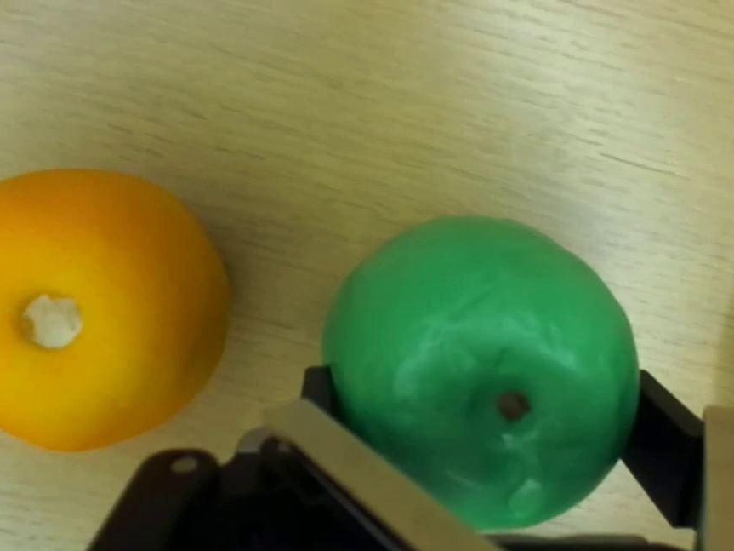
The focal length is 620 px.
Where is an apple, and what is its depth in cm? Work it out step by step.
Position in the image: (481, 341)
Endpoints: (364, 261), (614, 465)
Size in the image = √((614 − 364)² + (465 − 261)²) = 323 px
Actual size ≈ 7.1 cm
Depth = focal length × actual size ÷ size in the image = 620 × 7.1 ÷ 323 = 13.6 cm
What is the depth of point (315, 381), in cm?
14.9
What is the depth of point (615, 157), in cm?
20.1
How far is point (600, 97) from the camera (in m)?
0.198
